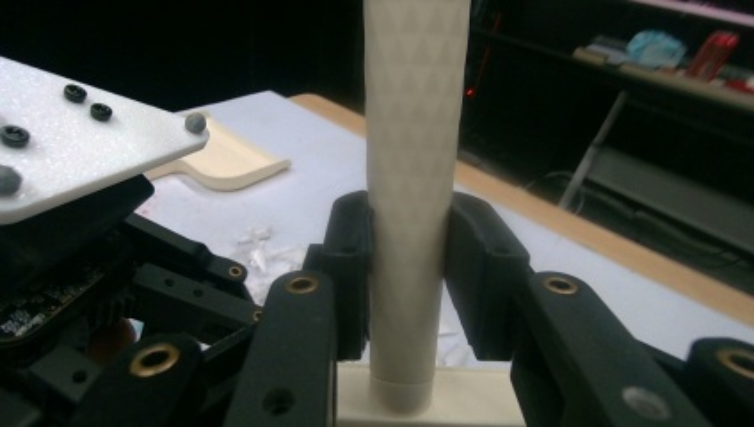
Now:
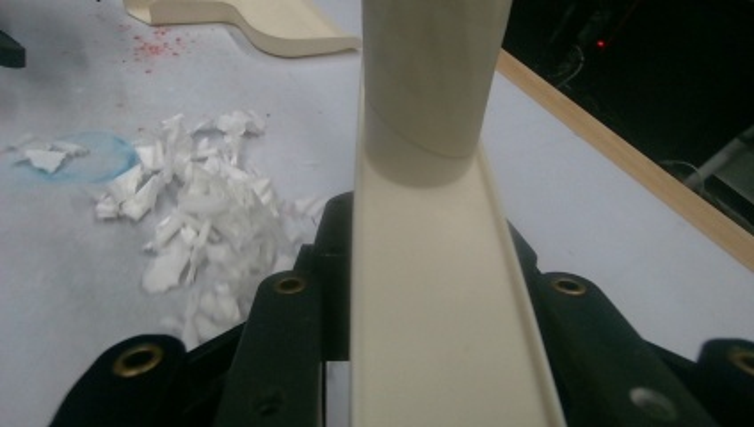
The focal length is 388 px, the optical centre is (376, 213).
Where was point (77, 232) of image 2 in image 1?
hidden
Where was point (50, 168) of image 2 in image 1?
hidden
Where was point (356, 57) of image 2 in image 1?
[291, 173]
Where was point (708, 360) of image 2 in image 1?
on the gripper
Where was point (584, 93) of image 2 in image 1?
[470, 133]
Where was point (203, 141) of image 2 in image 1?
hidden
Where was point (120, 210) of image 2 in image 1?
hidden
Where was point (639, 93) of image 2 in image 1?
[512, 125]
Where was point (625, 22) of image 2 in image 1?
[483, 73]
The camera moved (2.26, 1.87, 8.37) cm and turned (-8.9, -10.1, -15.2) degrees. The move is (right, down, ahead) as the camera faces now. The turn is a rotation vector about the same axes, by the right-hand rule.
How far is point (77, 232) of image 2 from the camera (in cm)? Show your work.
In image 1: hidden, so can't triangulate
Estimated depth ≈ 19.4 cm
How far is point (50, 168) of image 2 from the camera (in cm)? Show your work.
In image 1: hidden, so can't triangulate
Estimated depth ≈ 21.5 cm
